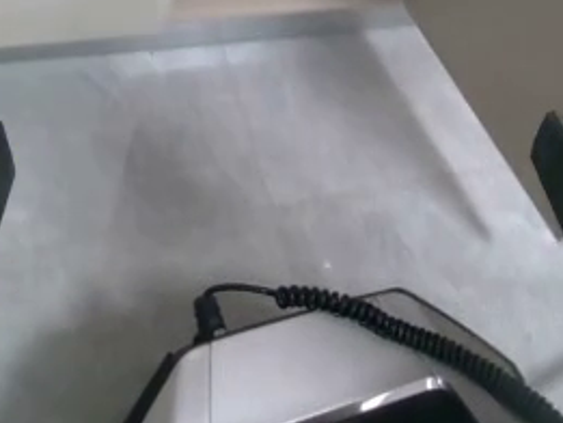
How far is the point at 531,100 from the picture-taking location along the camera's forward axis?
35.65 inches

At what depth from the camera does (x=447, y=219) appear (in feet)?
3.502

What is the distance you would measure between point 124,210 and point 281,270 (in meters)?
0.221

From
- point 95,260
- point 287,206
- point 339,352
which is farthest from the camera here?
point 287,206

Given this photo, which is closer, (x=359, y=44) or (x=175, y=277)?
(x=175, y=277)

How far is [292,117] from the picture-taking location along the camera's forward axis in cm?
104.2

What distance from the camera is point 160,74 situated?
99.2 centimetres

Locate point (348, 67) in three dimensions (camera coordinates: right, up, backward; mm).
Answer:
(102, 225, -1110)

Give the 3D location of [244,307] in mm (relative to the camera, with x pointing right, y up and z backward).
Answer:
(-37, -92, -686)

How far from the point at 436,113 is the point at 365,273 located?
1.024 ft

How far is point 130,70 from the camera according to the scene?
0.976 meters

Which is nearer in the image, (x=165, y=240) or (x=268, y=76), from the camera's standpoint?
(x=165, y=240)

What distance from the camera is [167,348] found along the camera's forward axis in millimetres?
860

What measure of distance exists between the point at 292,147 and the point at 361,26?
0.839 ft

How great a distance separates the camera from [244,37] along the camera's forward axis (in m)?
1.052

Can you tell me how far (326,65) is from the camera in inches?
43.24

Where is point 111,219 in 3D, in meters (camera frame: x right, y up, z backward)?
(-0.220, -0.010, -0.894)

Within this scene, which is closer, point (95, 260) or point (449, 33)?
point (95, 260)

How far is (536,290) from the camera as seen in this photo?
1070mm

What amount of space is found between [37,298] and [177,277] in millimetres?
174

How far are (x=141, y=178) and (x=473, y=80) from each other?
47.0 cm

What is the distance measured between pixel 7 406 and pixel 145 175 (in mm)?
331

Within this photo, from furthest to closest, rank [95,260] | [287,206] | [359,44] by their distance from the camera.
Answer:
1. [359,44]
2. [287,206]
3. [95,260]
